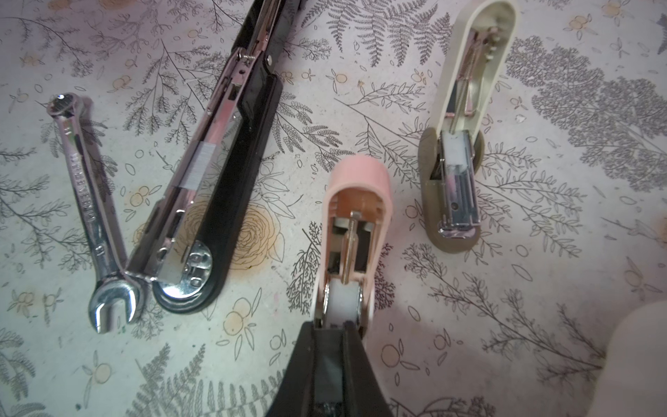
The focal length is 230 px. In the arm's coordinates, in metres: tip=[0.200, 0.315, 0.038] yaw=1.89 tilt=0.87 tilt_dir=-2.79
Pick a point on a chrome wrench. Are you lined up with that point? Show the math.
Chrome wrench: at (116, 287)
Going straight down, the gripper lands at: (326, 335)
Error right in the picture ≈ -0.114 m
Error up in the picture ≈ 0.020 m
Picture right, in the arm's axes = (cos(yaw), sin(yaw)) = (cos(1.89), sin(1.89)) = (-0.314, 0.949)
Picture up, in the arm's axes = (-sin(yaw), cos(yaw)) = (-0.949, -0.314)
Move = error right × picture right + error up × picture up = -0.114 × (-0.314, 0.949) + 0.020 × (-0.949, -0.314) = (0.017, -0.114) m
Goal = tip + move = (0.200, 0.315) + (0.017, -0.114) = (0.217, 0.201) m
Length of the move = √(0.017² + (-0.114)²) = 0.115 m
Lined up (within 0.02 m)? 0.115 ≥ 0.02, so no
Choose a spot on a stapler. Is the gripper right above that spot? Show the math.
Stapler: at (450, 152)
Going straight down, the gripper lands at: (326, 335)
Error right in the picture ≈ 0.067 m
Error up in the picture ≈ 0.082 m
Picture right, in the arm's axes = (cos(yaw), sin(yaw)) = (cos(1.89), sin(1.89)) = (-0.314, 0.949)
Picture up, in the arm's axes = (-sin(yaw), cos(yaw)) = (-0.949, -0.314)
Move = error right × picture right + error up × picture up = 0.067 × (-0.314, 0.949) + 0.082 × (-0.949, -0.314) = (-0.099, 0.038) m
Goal = tip + move = (0.200, 0.315) + (-0.099, 0.038) = (0.101, 0.353) m
Length of the move = √((-0.099)² + 0.038²) = 0.106 m
Lined up (within 0.02 m)? 0.106 ≥ 0.02, so no
